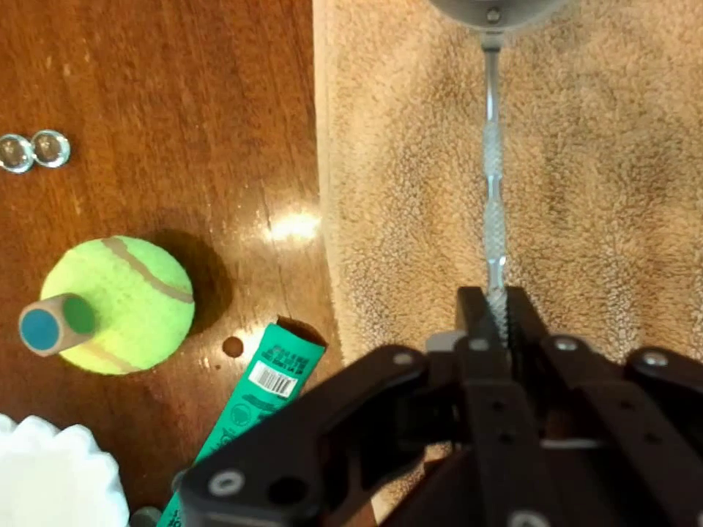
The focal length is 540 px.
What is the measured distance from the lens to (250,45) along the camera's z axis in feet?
0.87

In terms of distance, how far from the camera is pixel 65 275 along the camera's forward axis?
0.24 metres

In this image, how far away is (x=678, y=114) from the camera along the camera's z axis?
0.23 meters

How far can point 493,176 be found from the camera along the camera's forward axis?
17.6 cm

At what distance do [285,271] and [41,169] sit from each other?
139 millimetres

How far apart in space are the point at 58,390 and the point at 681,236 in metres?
0.33

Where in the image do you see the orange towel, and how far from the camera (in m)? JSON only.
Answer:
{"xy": [614, 220], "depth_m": 0.239}

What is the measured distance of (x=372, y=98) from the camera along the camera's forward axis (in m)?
0.26

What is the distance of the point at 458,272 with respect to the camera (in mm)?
257

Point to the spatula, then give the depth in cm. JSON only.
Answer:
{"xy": [492, 162], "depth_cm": 17.6}

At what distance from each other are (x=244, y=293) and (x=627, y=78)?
21.0 centimetres

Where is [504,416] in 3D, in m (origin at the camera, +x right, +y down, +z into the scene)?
(0.027, 0.027, 0.092)

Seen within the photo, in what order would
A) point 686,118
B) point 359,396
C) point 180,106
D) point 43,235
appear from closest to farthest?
point 359,396, point 686,118, point 180,106, point 43,235

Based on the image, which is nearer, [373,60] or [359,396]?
[359,396]

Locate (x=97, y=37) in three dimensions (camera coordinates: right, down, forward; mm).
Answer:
(-126, -113, 279)

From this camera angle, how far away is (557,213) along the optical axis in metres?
0.25

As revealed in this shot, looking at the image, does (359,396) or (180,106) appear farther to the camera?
(180,106)

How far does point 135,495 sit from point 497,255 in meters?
0.25

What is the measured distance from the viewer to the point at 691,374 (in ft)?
0.36
